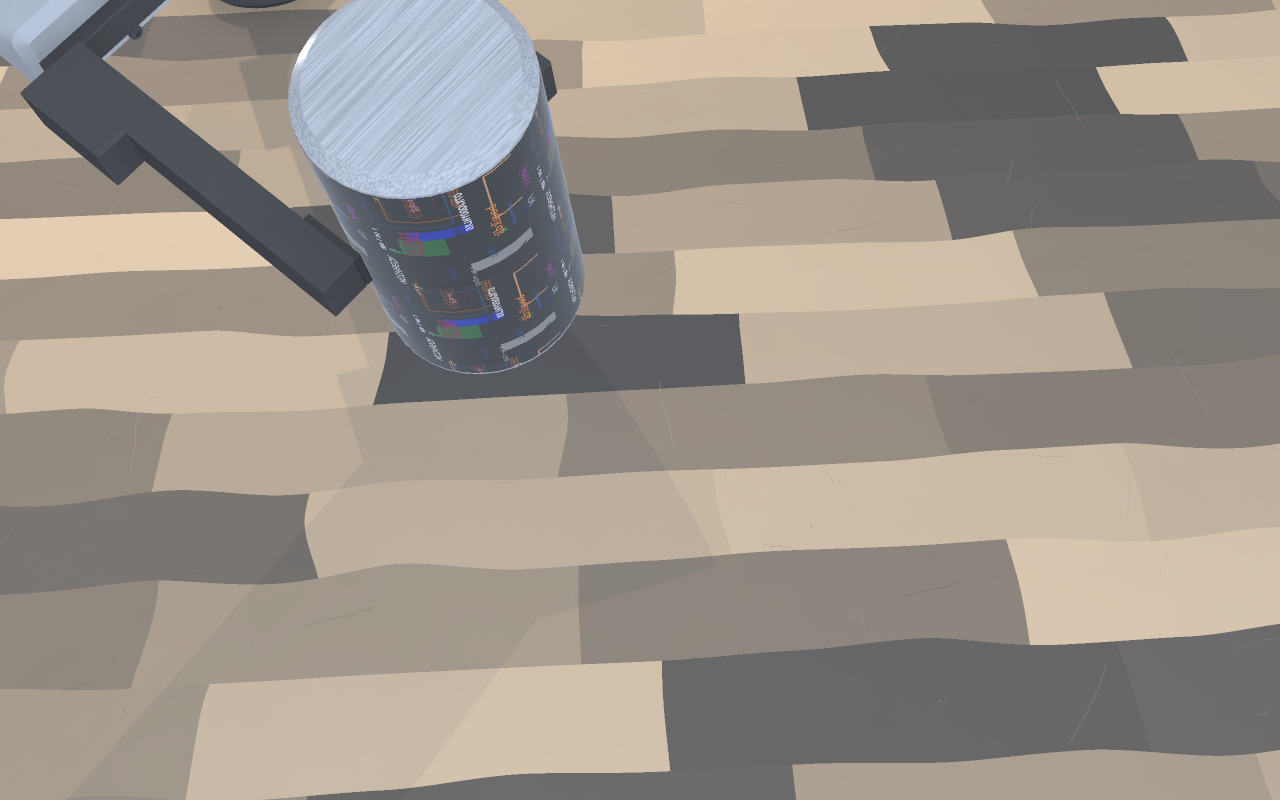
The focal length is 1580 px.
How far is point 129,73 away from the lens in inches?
34.28

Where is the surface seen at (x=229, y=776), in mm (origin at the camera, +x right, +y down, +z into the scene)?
(-140, 128, 539)

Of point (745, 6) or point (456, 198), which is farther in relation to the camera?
point (745, 6)

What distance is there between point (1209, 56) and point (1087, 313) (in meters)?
0.24

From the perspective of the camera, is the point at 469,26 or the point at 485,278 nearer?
the point at 469,26

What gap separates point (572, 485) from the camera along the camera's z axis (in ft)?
2.08

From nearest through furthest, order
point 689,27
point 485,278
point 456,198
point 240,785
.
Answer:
point 456,198
point 485,278
point 240,785
point 689,27

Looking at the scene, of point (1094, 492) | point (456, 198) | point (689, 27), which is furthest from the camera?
point (689, 27)

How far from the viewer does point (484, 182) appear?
404mm

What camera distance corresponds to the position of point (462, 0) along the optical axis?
0.42m

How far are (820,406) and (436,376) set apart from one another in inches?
6.50

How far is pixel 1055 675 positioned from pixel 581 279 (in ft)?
0.73

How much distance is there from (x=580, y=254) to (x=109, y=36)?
16.1 cm

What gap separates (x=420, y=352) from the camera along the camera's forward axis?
503 mm

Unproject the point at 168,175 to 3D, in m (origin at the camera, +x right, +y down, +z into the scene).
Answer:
(-0.141, -0.067, 0.475)

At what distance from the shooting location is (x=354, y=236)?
438mm

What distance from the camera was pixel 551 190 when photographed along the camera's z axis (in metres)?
0.44

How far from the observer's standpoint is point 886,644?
1.880ft

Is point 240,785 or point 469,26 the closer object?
point 469,26

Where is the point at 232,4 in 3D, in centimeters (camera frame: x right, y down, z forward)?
(-23.6, -22.9, 91.9)

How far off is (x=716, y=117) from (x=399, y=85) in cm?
43.5

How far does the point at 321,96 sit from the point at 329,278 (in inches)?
2.34

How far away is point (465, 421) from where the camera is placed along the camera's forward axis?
2.176 ft
